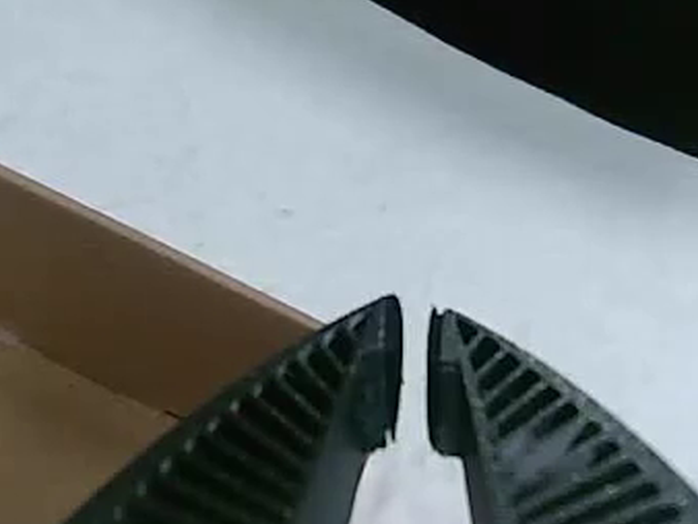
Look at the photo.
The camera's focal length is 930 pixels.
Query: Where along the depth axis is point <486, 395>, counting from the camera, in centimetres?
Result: 11.1 centimeters.
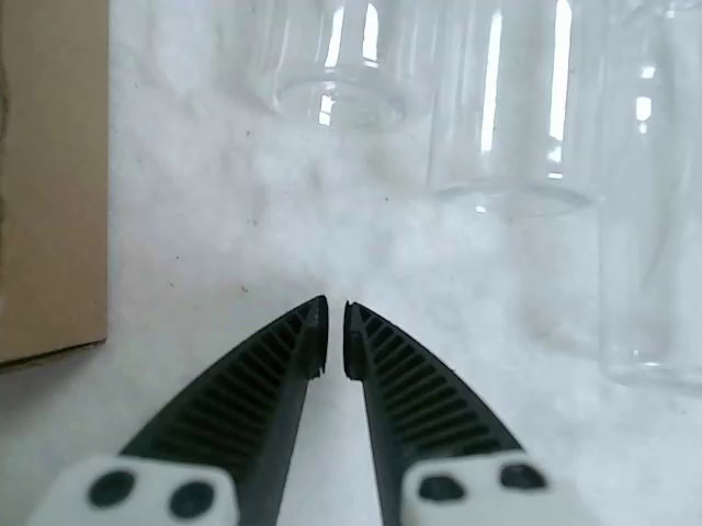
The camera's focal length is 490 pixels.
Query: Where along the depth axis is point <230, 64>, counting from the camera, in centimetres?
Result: 16.6 centimeters.
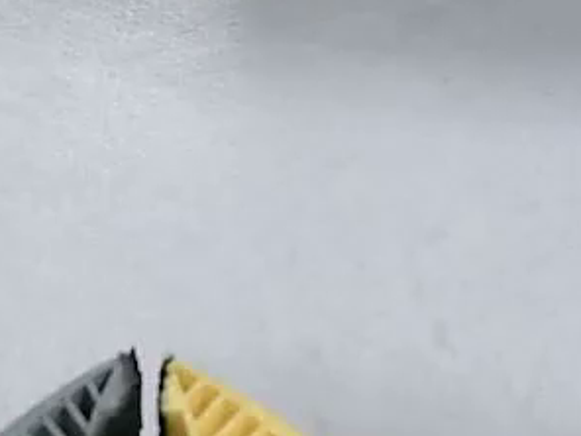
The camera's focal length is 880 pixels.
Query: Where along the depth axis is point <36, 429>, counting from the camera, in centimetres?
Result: 11.0 centimeters.
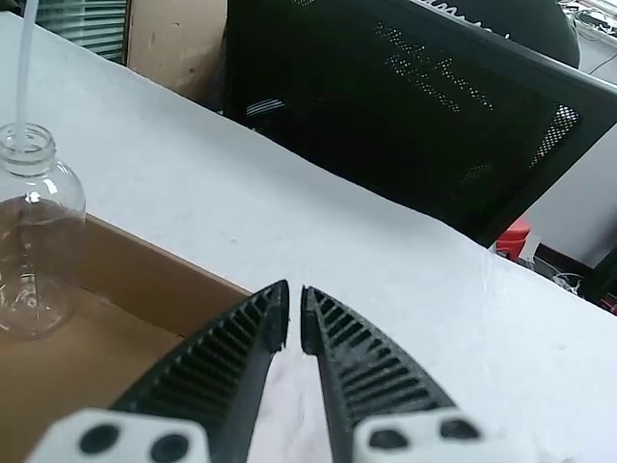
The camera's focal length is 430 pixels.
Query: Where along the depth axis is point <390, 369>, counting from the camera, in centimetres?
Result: 9.3 centimeters.
